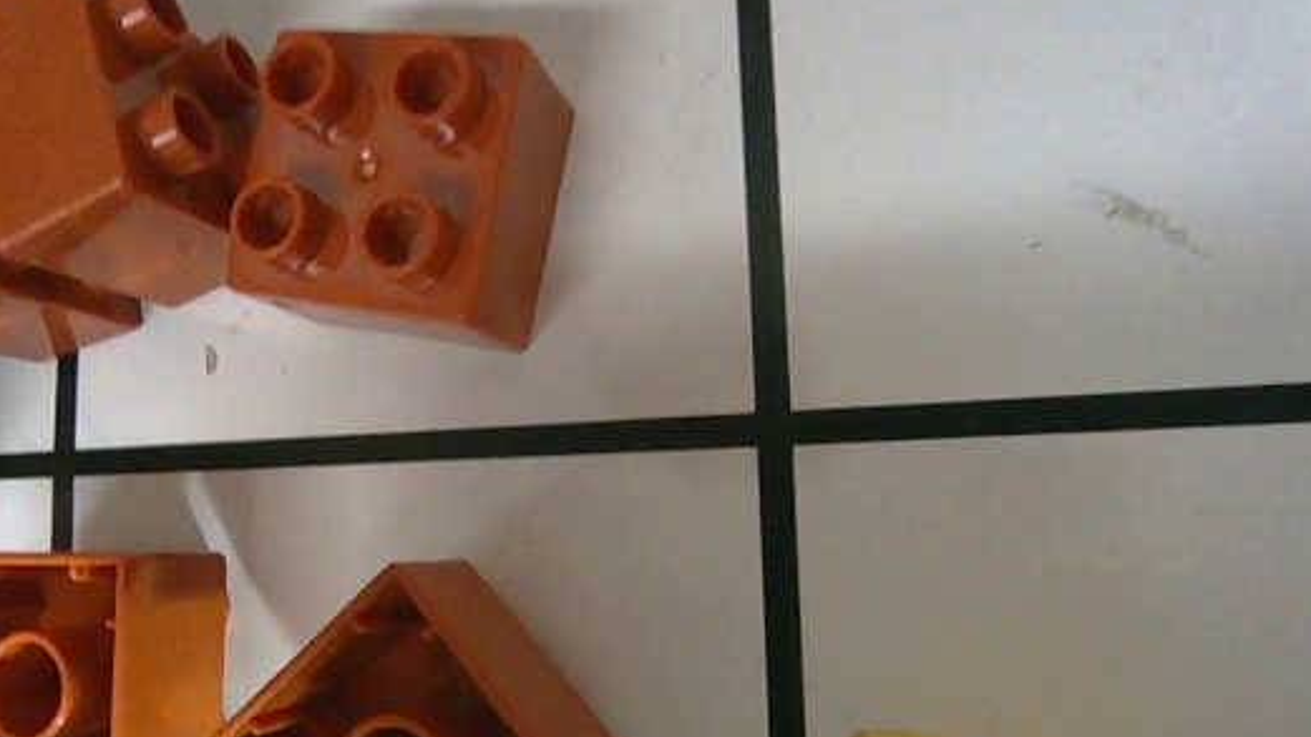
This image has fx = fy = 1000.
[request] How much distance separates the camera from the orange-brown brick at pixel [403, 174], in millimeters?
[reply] 108 millimeters or so.
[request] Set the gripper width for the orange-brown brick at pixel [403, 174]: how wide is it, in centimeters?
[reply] My estimate is 3.5 centimeters.
